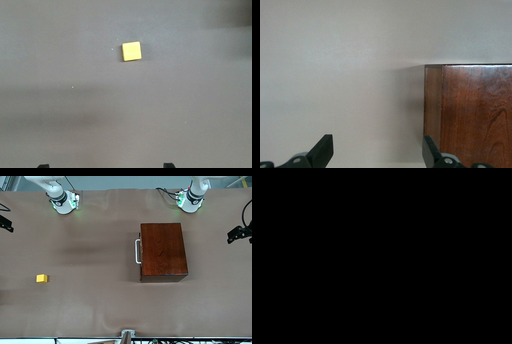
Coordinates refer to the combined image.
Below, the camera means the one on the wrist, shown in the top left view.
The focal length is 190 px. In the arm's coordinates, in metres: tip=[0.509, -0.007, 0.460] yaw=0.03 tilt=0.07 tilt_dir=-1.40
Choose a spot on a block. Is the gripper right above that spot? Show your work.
Block: pixel (131, 51)
Spot straight below the gripper: (113, 89)
Offset right in the picture ≈ 0.054 m
Offset up in the picture ≈ 0.117 m
Picture right, in the arm's axes = (cos(yaw), sin(yaw)) = (cos(0.03), sin(0.03)) = (1.000, 0.030)
Picture up, in the arm's axes = (-sin(yaw), cos(yaw)) = (-0.030, 1.000)
Move = offset right × picture right + offset up × picture up = 0.054 × (1.000, 0.030) + 0.117 × (-0.030, 1.000) = (0.050, 0.119) m
Goal = tip + move = (0.509, -0.007) + (0.050, 0.119) = (0.559, 0.112) m
Distance to move = √(0.050² + 0.119²) = 0.129 m
Lined up (within 0.02 m)? 0.129 ≥ 0.02, so no
